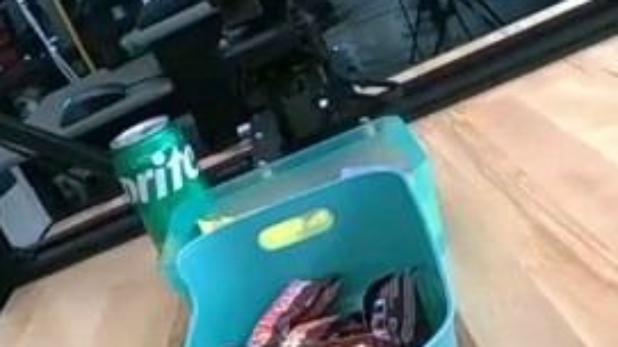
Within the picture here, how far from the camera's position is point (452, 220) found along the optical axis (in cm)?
53.7

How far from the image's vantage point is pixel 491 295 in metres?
0.434

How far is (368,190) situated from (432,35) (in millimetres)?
3501

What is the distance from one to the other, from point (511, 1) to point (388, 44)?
0.770m

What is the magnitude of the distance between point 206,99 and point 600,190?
2.601ft

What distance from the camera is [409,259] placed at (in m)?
0.434

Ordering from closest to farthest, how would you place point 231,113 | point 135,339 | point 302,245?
1. point 302,245
2. point 135,339
3. point 231,113

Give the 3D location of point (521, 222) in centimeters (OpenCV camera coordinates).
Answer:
(13.3, 3.3, 49.7)

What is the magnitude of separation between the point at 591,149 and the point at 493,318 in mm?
196

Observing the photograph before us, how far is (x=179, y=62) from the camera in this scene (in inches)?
46.27

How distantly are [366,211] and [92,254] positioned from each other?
1.390 feet

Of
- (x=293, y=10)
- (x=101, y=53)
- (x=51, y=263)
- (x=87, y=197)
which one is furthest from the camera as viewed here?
(x=101, y=53)

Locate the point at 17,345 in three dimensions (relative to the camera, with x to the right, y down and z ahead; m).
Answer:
(-0.262, 0.154, 0.624)

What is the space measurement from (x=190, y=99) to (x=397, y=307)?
854mm

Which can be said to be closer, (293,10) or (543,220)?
(543,220)

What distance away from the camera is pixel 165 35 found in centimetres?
115.5

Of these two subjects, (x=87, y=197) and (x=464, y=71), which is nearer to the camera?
(x=464, y=71)

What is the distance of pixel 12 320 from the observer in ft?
2.261

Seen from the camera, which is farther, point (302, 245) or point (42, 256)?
point (42, 256)

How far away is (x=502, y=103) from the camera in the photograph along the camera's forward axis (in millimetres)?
704

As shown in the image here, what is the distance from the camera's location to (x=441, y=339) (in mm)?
275

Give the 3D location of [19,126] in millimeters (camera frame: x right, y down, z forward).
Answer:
(-294, -49, 726)

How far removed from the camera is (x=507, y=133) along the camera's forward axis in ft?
2.096
